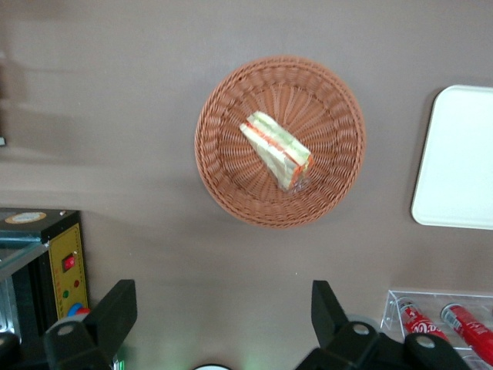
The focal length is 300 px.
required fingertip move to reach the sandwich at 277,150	right 0.06 m, up 0.06 m, forward 0.32 m
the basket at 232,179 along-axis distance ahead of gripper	0.41 m
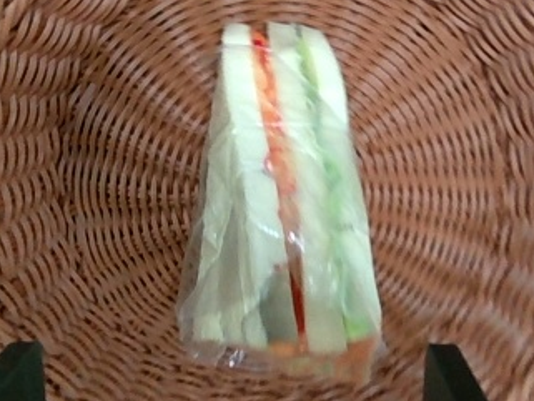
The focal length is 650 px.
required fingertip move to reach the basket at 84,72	left 0.08 m, up 0.06 m, forward 0.15 m
